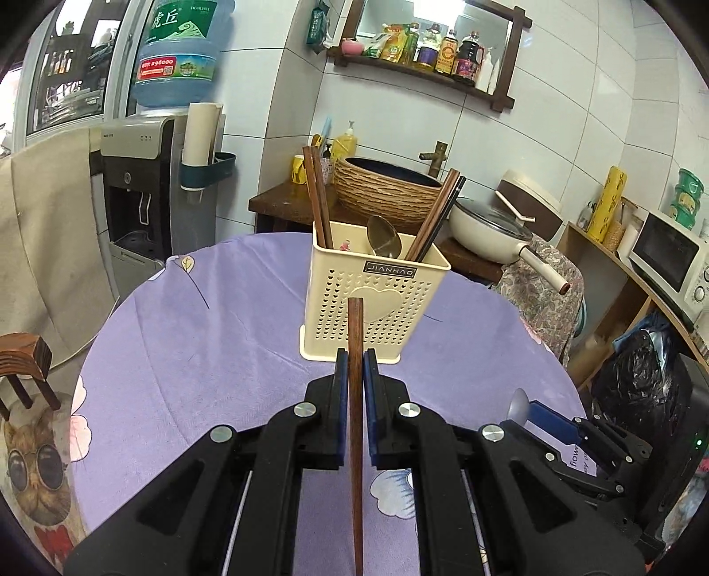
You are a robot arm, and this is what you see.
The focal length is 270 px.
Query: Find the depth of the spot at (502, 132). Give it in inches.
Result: Depth: 34.8 inches.
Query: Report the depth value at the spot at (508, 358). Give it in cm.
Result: The depth is 38.8 centimetres.
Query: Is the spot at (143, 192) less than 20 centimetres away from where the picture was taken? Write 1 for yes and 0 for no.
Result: 0
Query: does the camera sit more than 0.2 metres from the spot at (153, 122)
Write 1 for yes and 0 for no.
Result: 1
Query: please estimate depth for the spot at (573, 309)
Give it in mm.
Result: Around 735 millimetres.
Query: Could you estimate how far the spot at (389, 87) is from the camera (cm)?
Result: It's roughly 87.9 centimetres from the lens.
